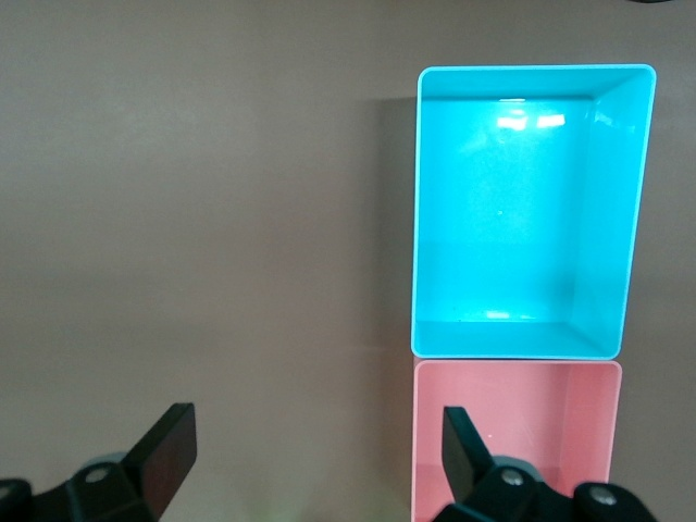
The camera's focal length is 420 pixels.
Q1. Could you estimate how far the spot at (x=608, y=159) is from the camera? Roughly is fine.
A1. 0.50 meters

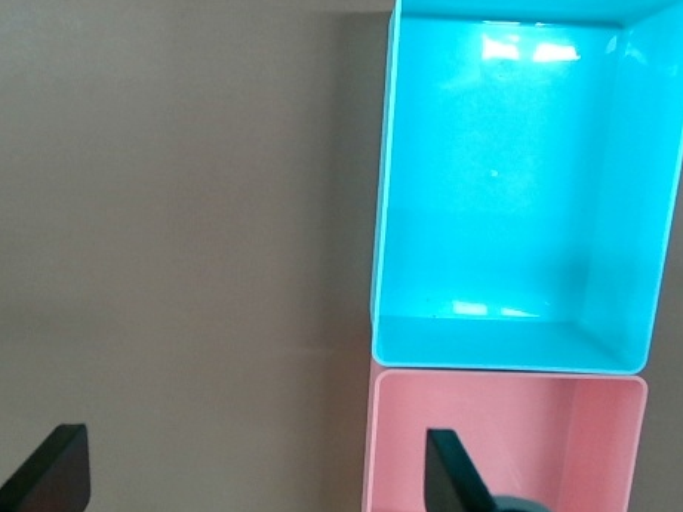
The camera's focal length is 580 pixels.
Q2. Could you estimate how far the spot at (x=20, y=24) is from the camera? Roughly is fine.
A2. 0.51 meters

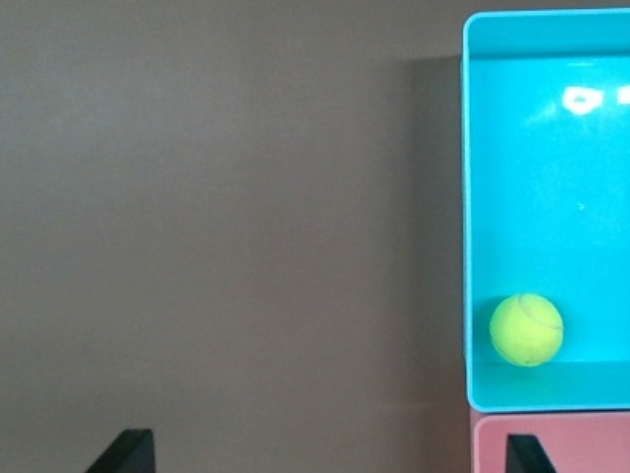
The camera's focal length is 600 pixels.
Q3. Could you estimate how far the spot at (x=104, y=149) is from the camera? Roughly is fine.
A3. 0.61 meters

